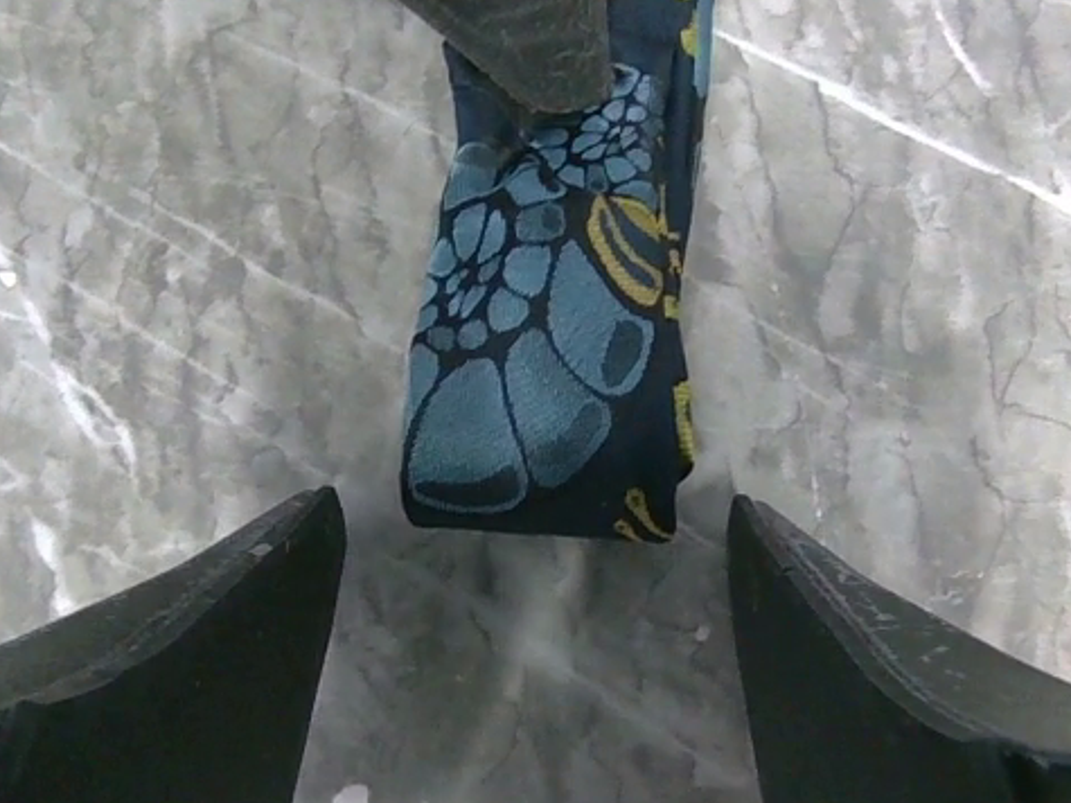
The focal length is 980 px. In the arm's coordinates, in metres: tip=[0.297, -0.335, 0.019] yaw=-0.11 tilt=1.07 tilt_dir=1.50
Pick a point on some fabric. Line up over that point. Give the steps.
Fabric: pixel (544, 416)
Where the gripper would land: (532, 519)
Gap right in the image ~ 0.004 m
Gap up in the image ~ 0.010 m
Image right, in the arm's axes = (cos(yaw), sin(yaw)) = (cos(-0.11), sin(-0.11)) = (0.994, -0.110)
Image up, in the arm's axes = (-sin(yaw), cos(yaw)) = (0.110, 0.994)
Move = gap right * image right + gap up * image up = 0.004 * (0.994, -0.110) + 0.010 * (0.110, 0.994) = (0.005, 0.010) m
New position = tip + move = (0.297, -0.335) + (0.005, 0.010) = (0.302, -0.325) m
Distance to move = sqrt(0.005**2 + 0.010**2) = 0.011 m
Lined up to begin with (within 0.02 m)? 0.011 < 0.02, so yes
